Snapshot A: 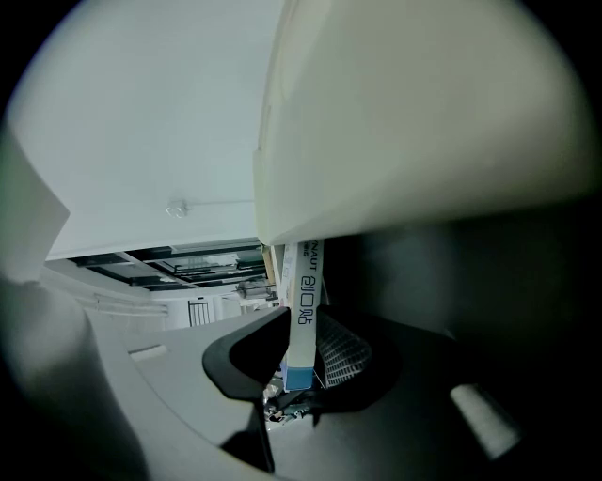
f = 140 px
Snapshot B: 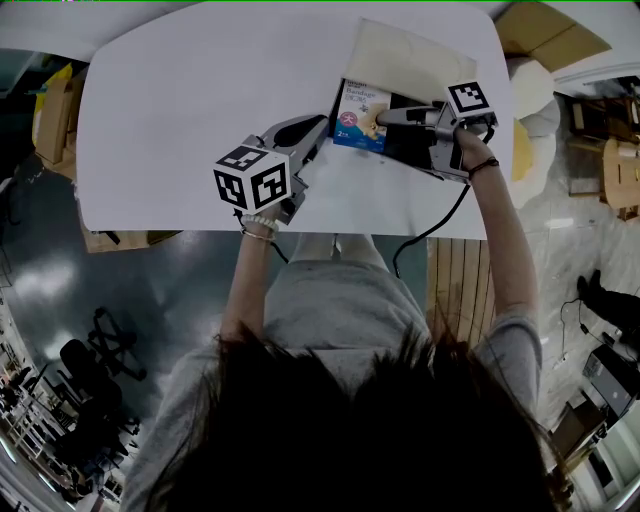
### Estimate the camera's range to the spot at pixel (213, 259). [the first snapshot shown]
It's roughly 2.01 m from the lens.

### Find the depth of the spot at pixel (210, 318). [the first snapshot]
It's 3.83 m away.

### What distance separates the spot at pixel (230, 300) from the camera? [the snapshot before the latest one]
It's roughly 4.41 m from the lens.

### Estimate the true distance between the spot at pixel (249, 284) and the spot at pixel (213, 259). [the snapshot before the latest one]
1.50 m

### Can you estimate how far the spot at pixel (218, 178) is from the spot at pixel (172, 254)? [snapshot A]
Best guess: 1.77 m.

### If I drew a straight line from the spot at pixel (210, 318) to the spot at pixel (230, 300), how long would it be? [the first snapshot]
About 0.93 m, straight-line.

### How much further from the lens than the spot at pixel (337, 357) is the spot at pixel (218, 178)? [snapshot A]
0.46 m.

